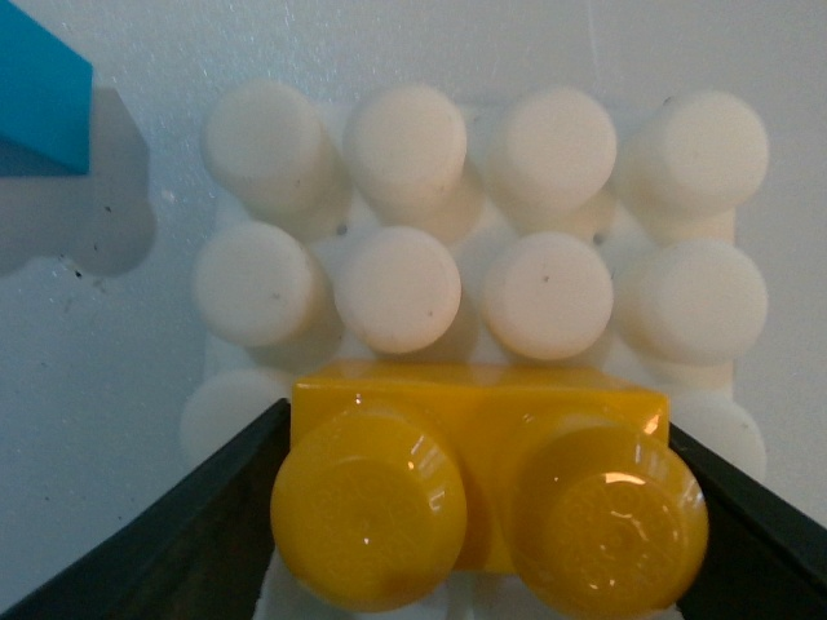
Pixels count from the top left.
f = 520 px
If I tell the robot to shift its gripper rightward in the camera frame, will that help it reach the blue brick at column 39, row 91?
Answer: no
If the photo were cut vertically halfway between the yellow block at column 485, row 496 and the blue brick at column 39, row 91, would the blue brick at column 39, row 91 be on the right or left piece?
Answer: left
